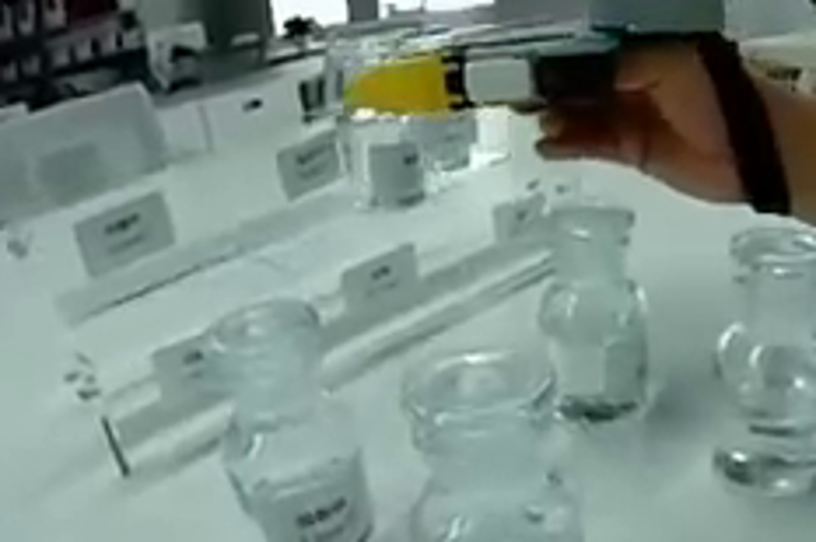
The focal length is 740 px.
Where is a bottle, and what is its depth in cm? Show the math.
Location: (288, 445)
Edge pixels: (226, 458), (352, 427)
Size in pixels = sqrt((352 - 226)^2 + (458 - 427)^2) = 130 px
Real size: about 4.3 cm
Distance from the camera = focal length * real size / size in pixels = 740 * 4.3 / 130 = 24.5 cm
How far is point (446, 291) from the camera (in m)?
0.437
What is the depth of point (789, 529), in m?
0.242
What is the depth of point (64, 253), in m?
0.322
